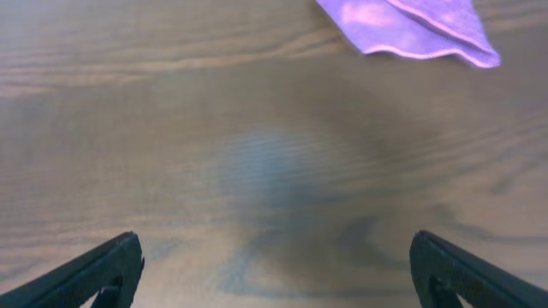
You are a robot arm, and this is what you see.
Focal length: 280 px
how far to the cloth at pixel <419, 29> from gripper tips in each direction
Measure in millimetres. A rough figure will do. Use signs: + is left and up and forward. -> (-157, +69, +253)
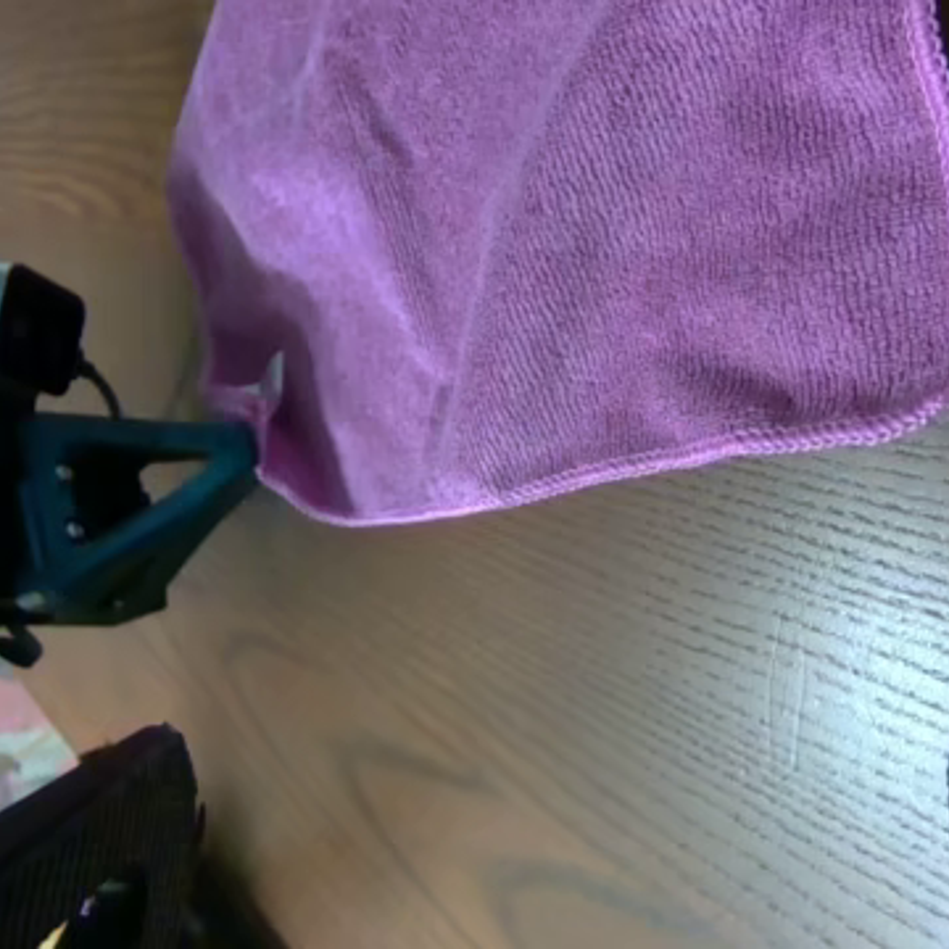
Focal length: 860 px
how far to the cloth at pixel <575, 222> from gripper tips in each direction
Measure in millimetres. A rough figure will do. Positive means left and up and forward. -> (-4, +39, +145)
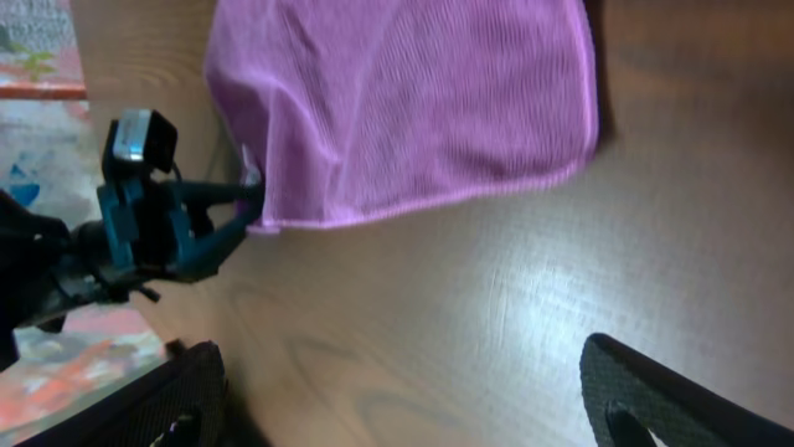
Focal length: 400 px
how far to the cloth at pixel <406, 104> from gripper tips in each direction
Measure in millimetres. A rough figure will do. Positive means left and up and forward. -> (-6, +40, +140)
